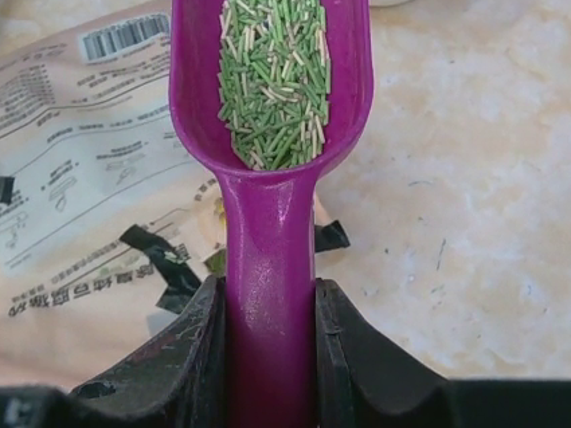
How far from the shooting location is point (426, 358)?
0.358 metres

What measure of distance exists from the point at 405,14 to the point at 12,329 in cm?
37.0

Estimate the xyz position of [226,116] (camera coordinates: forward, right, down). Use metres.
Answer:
(0.165, -0.018, -0.031)

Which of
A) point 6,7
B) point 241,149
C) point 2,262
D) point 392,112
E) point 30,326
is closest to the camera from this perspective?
point 241,149

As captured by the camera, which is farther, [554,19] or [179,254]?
[554,19]

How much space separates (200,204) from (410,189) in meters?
0.167

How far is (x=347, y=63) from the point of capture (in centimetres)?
15.7

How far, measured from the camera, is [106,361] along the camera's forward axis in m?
0.284

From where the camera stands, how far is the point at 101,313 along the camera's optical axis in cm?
31.1

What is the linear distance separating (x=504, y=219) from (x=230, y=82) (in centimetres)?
28.3

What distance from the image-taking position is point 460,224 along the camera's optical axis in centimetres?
38.3

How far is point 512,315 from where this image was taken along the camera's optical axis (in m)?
0.363

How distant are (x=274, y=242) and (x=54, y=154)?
0.249 meters

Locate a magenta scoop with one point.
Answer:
[268, 160]

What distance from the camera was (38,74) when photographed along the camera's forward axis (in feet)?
1.163

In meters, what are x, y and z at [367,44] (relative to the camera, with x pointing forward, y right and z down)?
(0.148, 0.023, -0.048)

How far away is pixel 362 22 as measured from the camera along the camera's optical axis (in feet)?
0.499

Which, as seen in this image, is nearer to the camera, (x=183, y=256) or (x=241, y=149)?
(x=241, y=149)
